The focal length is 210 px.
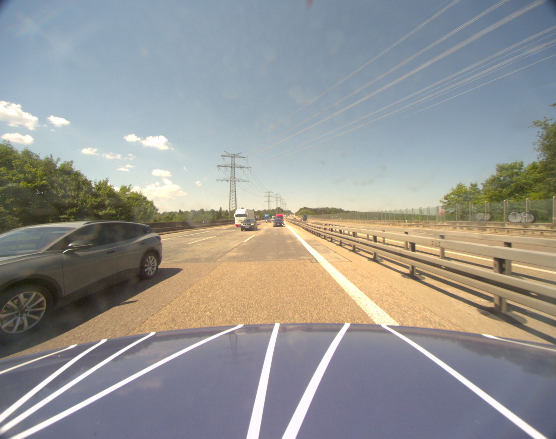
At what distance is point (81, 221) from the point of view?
66.9 feet

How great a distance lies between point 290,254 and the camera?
9.36 meters

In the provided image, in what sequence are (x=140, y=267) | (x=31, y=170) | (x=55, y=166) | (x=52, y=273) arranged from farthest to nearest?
(x=55, y=166), (x=31, y=170), (x=140, y=267), (x=52, y=273)

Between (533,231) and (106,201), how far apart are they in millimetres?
42882

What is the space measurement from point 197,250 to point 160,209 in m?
26.5

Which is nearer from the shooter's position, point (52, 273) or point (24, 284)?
point (24, 284)

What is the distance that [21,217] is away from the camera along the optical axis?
1843 cm

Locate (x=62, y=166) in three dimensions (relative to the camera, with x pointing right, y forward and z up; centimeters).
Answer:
(-2197, 2110, 537)

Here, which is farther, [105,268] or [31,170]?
[31,170]

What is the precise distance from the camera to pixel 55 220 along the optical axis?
74.8ft

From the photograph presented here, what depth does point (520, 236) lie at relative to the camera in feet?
64.5

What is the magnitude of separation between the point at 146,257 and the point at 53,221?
886 inches

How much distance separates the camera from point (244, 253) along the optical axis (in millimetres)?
10107

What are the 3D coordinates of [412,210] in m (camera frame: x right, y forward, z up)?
(25.15, 38.70, 1.66)

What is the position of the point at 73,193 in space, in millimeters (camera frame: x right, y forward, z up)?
(-20290, 20485, 2565)

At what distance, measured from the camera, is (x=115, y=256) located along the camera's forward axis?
443 centimetres

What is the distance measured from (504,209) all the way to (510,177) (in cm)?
527

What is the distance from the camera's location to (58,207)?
19964mm

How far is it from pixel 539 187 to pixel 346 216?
58.2m

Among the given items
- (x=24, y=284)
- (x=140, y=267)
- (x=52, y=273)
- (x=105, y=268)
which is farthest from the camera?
(x=140, y=267)

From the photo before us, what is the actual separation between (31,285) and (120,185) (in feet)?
92.5

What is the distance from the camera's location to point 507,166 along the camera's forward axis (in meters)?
25.6

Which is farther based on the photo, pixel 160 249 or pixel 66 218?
pixel 66 218
